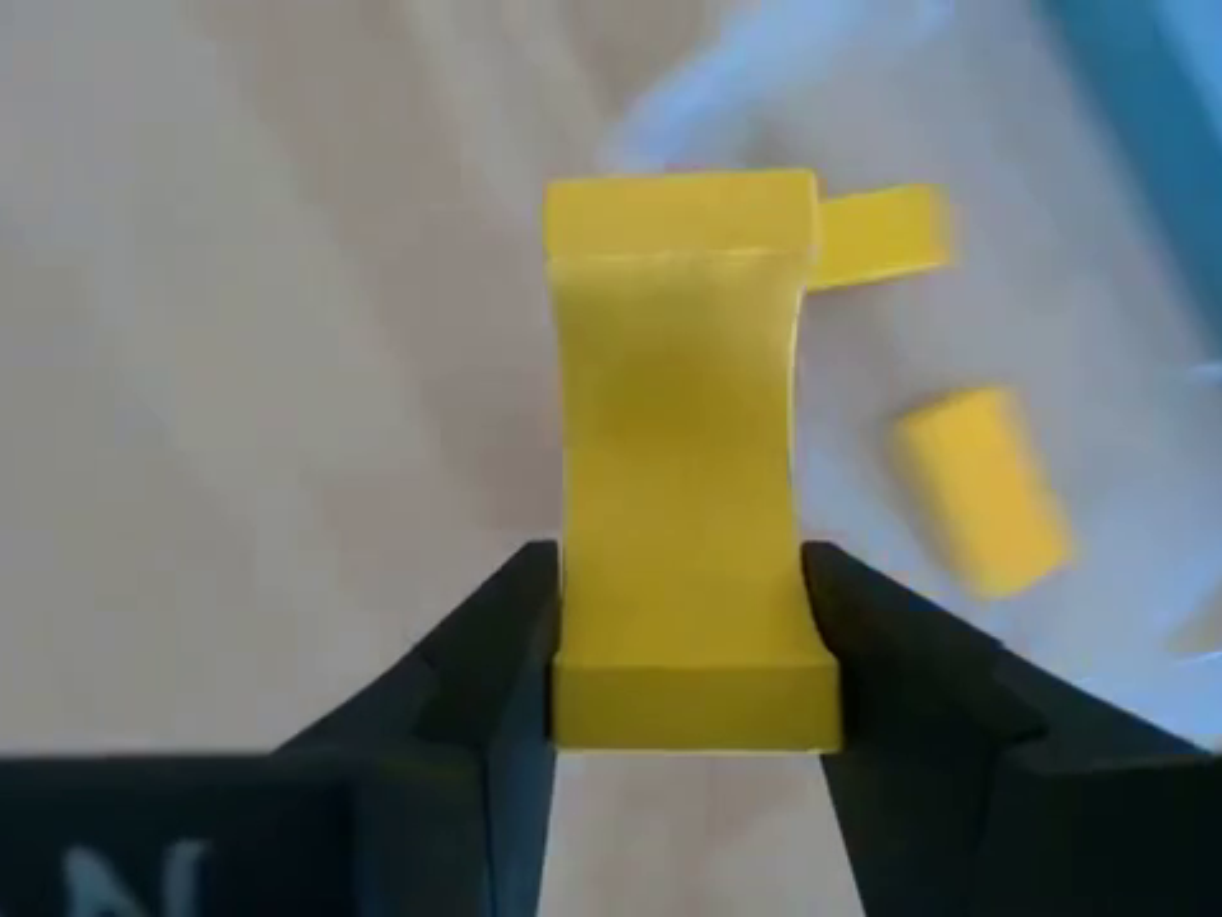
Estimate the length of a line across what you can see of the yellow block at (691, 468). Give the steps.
Real span ≈ 6.1 cm
Edge pixels: (687, 178), (696, 751)
Apparent span = √((696 − 687)² + (751 − 178)²) = 573 px
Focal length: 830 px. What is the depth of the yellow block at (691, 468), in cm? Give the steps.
Distance from the camera = focal length × real span / apparent span = 830 × 6.1 / 573 = 8.8 cm
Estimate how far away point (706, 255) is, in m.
0.090
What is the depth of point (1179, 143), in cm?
25.6
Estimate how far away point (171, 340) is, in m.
0.234
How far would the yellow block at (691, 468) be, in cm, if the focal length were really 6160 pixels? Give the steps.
Distance from the camera = focal length × real span / apparent span = 6160 × 6.1 / 573 = 65.6 cm
